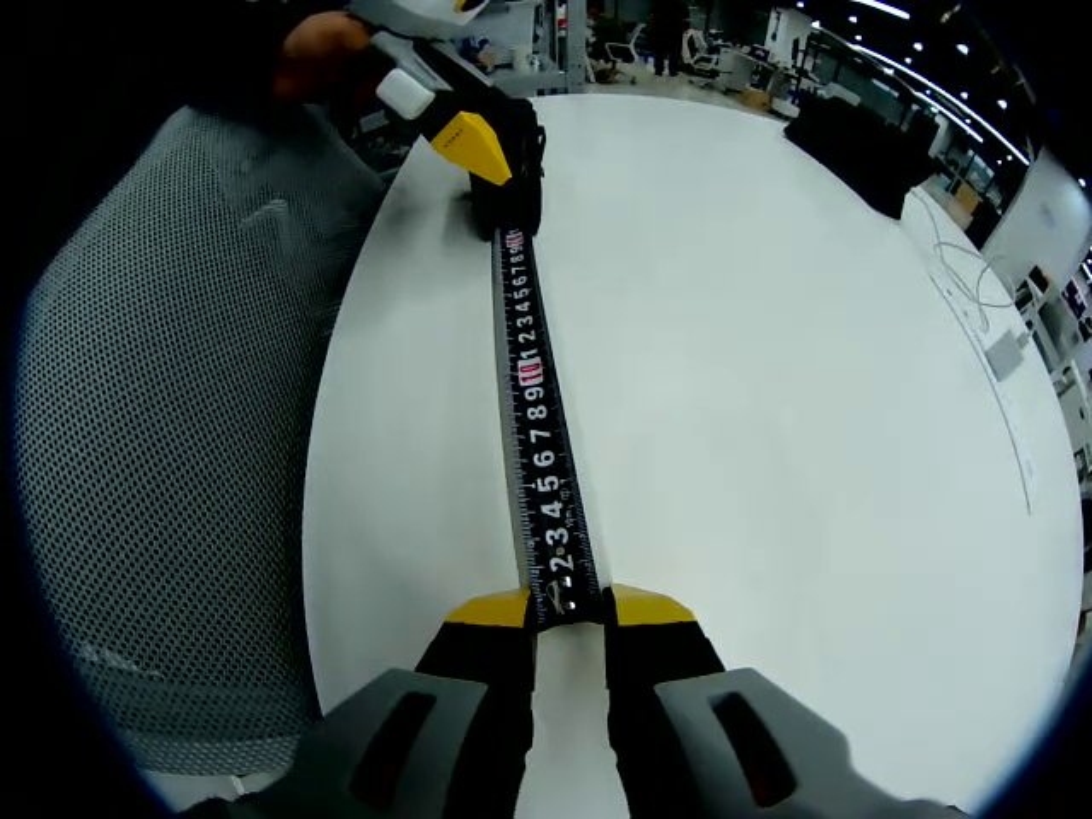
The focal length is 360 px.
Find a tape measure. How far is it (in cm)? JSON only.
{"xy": [543, 490], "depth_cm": 13.2}
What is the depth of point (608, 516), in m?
0.141
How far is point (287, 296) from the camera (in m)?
0.178
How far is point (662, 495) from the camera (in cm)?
14.4
